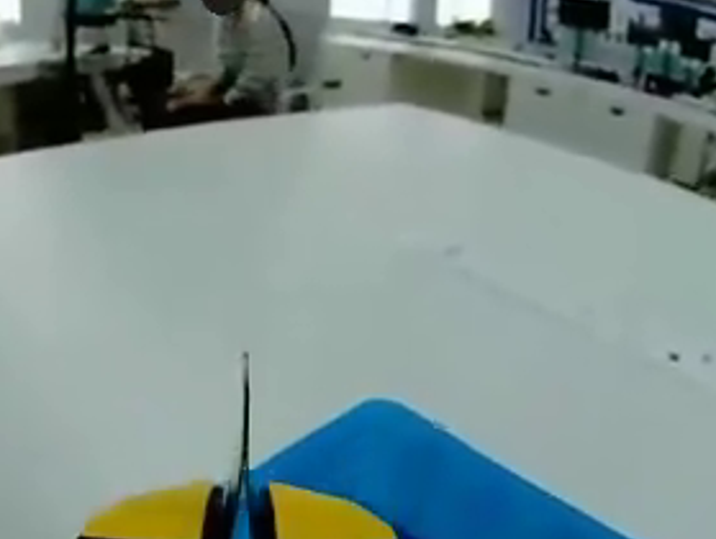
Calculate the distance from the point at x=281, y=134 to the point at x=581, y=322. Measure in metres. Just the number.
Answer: 0.509
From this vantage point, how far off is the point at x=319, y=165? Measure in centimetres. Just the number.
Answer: 61.8
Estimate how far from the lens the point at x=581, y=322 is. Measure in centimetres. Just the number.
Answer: 35.8
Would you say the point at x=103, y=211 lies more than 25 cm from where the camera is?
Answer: yes
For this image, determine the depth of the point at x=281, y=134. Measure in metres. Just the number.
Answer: 0.732
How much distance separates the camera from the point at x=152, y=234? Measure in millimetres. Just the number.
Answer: 403
